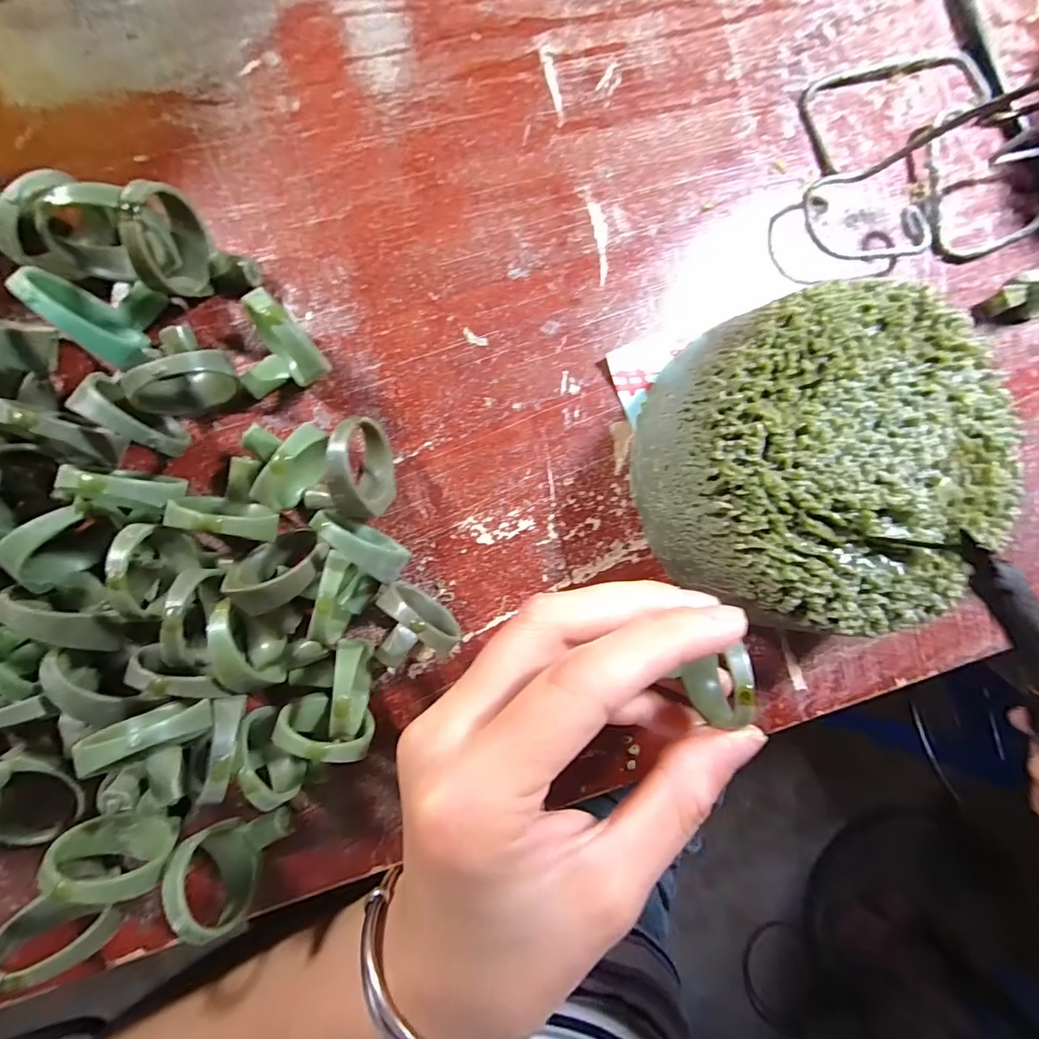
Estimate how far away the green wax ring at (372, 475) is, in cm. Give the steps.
Endpoints: (360, 417), (360, 521)
Real span ~ 3.1 cm
Span in pixels = 521 - 417 = 104 px
Focal length ~ 460 px
Distance from the camera = focal length * real span / span in pixels = 460 * 3.1 / 104 = 13.7 cm
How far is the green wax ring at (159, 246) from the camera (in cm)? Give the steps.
Endpoints: (138, 180), (191, 298)
Real span ~ 3.5 cm
Span in pixels = sqrt((191 - 138)**2 + (298 - 180)**2) = 129 px
Distance from the camera = focal length * real span / span in pixels = 460 * 3.5 / 129 = 12.5 cm
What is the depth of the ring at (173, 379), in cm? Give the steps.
Endpoints: (126, 399), (235, 370)
Real span ~ 3.1 cm
Span in pixels = sqrt((235 - 126)**2 + (399 - 370)**2) = 113 px
Distance from the camera = focal length * real span / span in pixels = 460 * 3.1 / 113 = 12.6 cm
